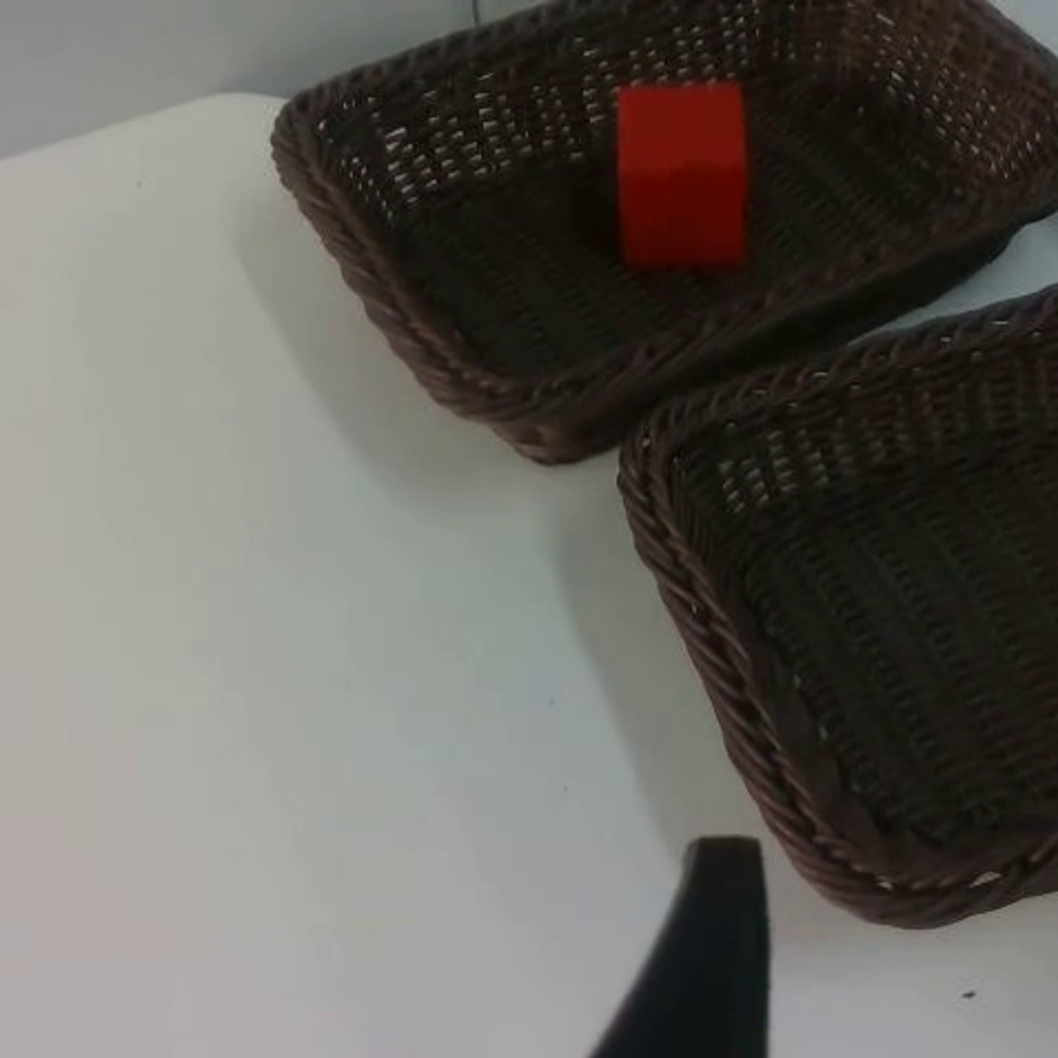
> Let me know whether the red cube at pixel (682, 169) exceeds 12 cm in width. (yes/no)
no
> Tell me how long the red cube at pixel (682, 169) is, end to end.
approximately 6.9 cm
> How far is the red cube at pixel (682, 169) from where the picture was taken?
approximately 51.0 cm
